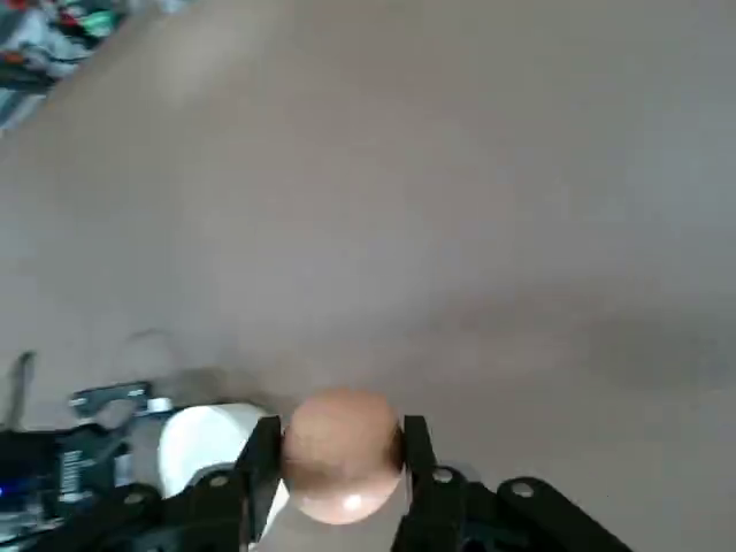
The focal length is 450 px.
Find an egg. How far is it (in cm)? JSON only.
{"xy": [340, 451], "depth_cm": 13.8}
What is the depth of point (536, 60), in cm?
26.3
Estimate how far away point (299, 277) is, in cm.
36.8
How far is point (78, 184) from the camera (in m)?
0.540
